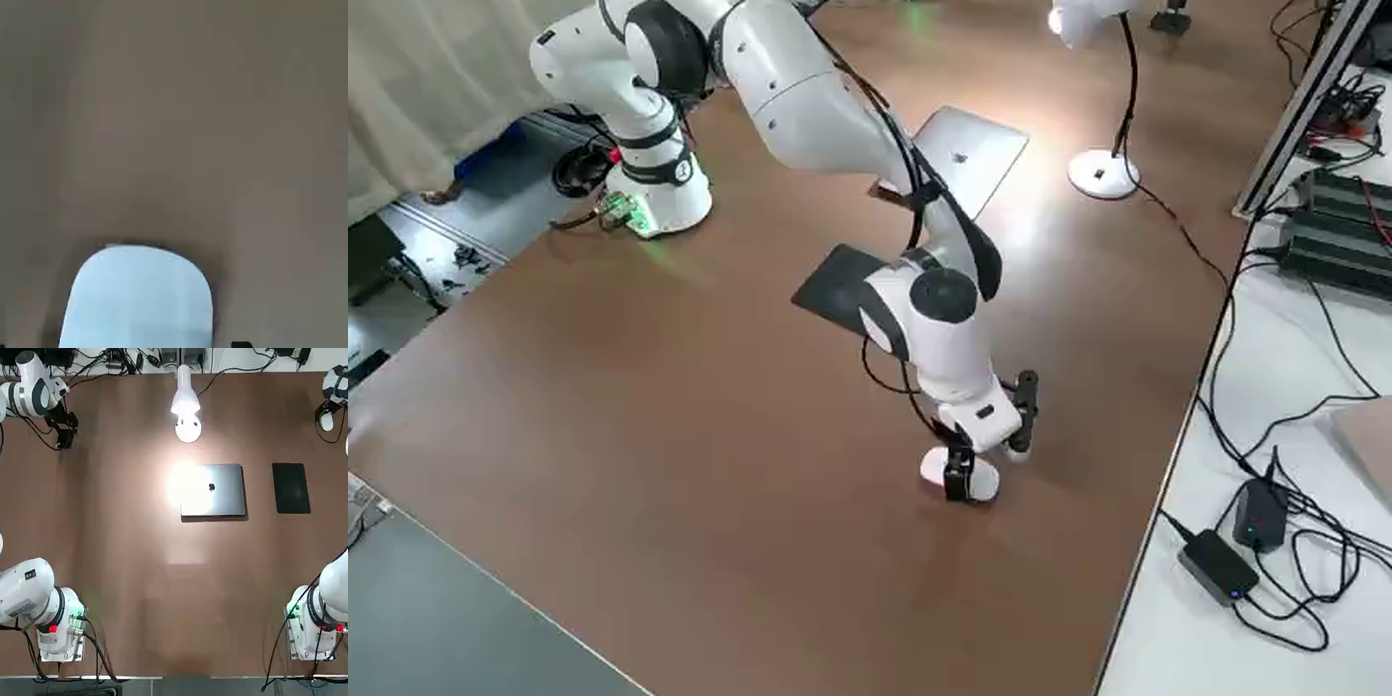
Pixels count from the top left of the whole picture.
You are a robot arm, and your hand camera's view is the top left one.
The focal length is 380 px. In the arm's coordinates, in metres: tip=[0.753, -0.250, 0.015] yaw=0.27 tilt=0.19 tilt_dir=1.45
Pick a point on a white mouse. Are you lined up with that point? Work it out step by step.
White mouse: at (133, 334)
Going straight down, the gripper lands at: (122, 346)
Offset right in the image: about 0.004 m
Offset up in the image: about 0.008 m
Image right, in the arm's axes = (cos(yaw), sin(yaw)) = (cos(0.27), sin(0.27)) = (0.964, 0.267)
Image up, in the arm's axes = (-sin(yaw), cos(yaw)) = (-0.267, 0.964)
Move = offset right * image right + offset up * image up = 0.004 * (0.964, 0.267) + 0.008 * (-0.267, 0.964) = (0.002, 0.009) m
Goal = tip + move = (0.753, -0.250) + (0.002, 0.009) = (0.755, -0.241) m
Length of the move = sqrt(0.002^2 + 0.009^2) = 0.009 m
Lined up (within 0.02 m)? 0.009 < 0.02, so yes
